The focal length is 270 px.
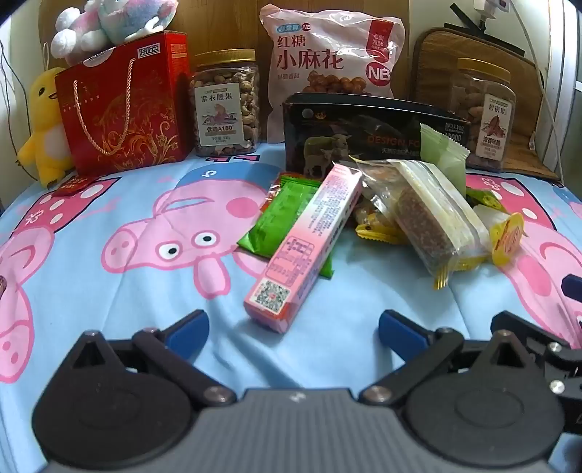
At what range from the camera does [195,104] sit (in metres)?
0.32

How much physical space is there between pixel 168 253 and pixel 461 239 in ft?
0.68

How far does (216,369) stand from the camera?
0.13 metres

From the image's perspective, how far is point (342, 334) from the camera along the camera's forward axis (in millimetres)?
144

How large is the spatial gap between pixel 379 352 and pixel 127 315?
156mm

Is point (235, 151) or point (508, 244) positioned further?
point (235, 151)

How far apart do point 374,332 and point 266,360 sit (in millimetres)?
62

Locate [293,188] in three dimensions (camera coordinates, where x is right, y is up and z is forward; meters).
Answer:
(-0.004, 0.050, 0.215)

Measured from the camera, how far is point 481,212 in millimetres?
190

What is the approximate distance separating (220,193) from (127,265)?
120 mm

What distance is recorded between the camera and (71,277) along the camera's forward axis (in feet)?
0.56

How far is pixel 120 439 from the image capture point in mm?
35

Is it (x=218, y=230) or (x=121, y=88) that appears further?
(x=121, y=88)

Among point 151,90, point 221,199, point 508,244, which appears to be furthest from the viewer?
point 151,90

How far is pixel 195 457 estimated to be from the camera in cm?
3.6

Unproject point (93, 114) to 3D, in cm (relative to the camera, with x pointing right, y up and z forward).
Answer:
(-30.3, 20.1, 27.8)

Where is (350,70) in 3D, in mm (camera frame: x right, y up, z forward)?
(78, 266, 332)

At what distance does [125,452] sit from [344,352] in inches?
4.70

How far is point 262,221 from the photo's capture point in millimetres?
197

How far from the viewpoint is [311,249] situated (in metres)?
0.15

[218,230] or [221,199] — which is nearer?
[218,230]

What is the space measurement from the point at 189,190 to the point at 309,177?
0.430 ft

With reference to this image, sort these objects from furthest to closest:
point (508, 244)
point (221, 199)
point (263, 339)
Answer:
point (221, 199) > point (508, 244) > point (263, 339)
